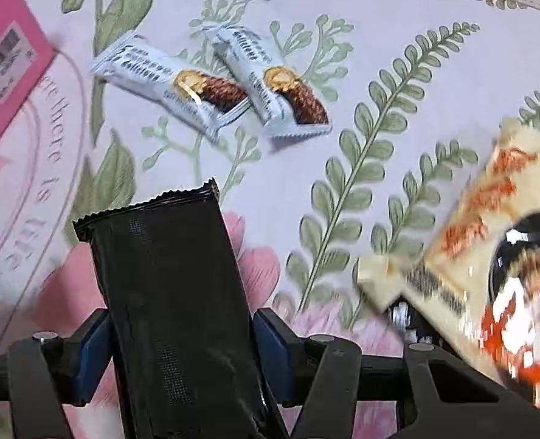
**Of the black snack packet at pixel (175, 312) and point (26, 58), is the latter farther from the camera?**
Yes

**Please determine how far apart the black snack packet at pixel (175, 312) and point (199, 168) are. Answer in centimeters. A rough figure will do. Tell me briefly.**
The Euclidean distance from the black snack packet at pixel (175, 312) to point (199, 168) measures 13 centimeters.

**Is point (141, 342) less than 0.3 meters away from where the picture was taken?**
Yes

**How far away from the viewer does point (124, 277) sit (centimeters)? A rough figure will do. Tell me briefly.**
The camera sees point (124, 277) at a depth of 14 centimeters.

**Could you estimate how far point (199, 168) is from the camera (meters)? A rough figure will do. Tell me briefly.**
The distance from the camera to point (199, 168) is 0.25 meters.

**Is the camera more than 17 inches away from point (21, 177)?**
No

